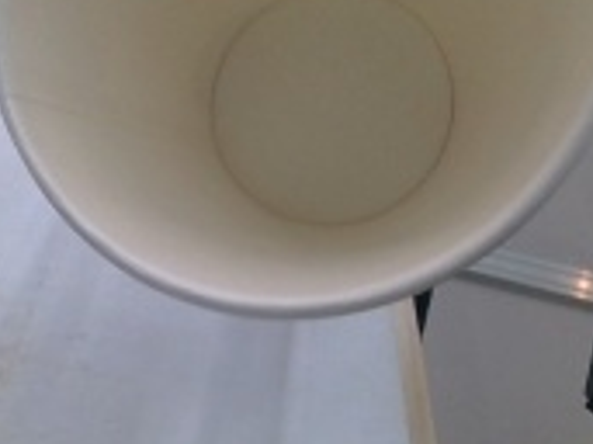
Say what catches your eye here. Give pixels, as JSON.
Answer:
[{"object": "paper cup", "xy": [317, 60]}]

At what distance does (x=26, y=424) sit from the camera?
235 millimetres

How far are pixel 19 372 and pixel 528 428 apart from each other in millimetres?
921

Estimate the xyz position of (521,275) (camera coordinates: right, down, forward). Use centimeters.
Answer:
(35.7, 8.9, 127.5)

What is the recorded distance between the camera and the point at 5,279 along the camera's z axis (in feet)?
0.924

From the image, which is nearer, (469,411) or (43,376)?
(43,376)

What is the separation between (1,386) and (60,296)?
0.158ft

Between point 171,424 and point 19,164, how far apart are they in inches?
6.18

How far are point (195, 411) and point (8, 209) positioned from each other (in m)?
0.127

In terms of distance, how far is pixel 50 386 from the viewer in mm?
248

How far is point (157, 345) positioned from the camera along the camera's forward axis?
276 mm

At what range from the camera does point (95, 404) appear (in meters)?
0.248

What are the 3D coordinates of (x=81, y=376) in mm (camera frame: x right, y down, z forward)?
(-76, 54, 255)

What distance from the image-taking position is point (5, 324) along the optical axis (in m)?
0.264

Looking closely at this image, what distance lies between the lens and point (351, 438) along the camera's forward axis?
26.5 cm

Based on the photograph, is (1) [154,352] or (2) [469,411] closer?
(1) [154,352]

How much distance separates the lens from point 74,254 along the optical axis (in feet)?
0.991
